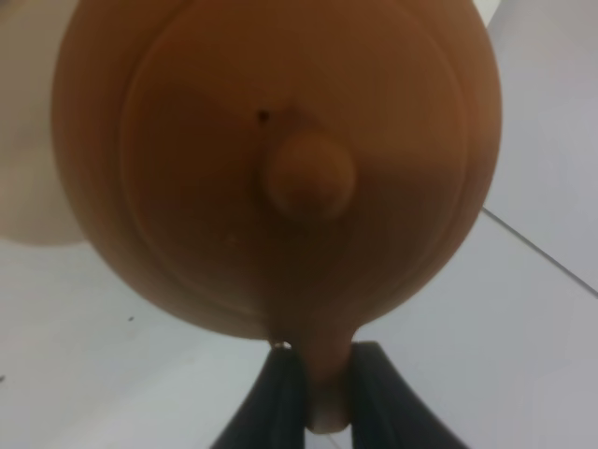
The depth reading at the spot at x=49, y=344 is 0.273 m.
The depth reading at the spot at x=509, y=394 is 0.517 m.
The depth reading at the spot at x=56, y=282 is 0.248 m.
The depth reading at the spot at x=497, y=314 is 0.506 m.
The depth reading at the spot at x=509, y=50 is 0.437 m.
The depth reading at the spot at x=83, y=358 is 0.303 m.
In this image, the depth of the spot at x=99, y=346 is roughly 0.306 m.
